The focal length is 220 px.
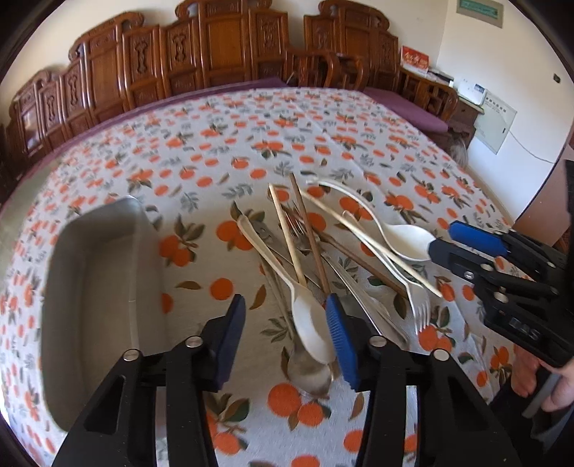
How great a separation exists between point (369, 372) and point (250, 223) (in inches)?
7.17

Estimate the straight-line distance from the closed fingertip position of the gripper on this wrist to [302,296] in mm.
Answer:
33

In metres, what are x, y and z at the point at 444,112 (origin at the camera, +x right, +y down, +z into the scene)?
(0.929, -0.778, 0.873)

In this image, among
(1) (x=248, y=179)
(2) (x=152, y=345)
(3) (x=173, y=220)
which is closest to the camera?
(2) (x=152, y=345)

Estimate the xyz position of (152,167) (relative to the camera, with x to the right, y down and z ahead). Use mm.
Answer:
(-211, -121, 286)

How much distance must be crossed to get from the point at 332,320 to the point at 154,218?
225 mm

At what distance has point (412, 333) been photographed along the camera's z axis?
0.163 m

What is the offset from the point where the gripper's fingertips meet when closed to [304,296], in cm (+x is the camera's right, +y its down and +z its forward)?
(1.4, 0.4, 3.1)

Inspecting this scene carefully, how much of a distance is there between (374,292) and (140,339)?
0.620ft

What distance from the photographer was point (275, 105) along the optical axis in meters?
0.440

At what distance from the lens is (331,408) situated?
12.9 centimetres

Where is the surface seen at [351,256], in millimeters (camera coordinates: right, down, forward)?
(62, 11, 203)

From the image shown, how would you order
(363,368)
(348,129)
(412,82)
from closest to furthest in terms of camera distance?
(363,368) < (348,129) < (412,82)

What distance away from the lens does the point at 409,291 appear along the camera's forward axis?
0.165 m

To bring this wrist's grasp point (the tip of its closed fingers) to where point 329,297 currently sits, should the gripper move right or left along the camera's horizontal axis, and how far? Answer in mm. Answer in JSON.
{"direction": "right", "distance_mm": 24}

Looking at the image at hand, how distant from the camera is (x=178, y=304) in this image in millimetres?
170

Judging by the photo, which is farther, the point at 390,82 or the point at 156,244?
the point at 390,82

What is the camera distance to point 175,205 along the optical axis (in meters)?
0.237

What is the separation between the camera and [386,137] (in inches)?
15.02

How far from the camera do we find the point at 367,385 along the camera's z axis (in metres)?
0.063

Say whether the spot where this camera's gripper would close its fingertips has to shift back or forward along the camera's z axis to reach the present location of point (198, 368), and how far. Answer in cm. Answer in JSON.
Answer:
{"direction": "back", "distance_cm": 6.5}

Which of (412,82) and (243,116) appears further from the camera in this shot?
(412,82)

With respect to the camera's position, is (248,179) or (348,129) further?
(348,129)

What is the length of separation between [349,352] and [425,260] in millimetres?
187

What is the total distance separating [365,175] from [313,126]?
0.164 metres

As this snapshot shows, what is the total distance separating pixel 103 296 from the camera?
0.161 metres

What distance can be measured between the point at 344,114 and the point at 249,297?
0.458 meters
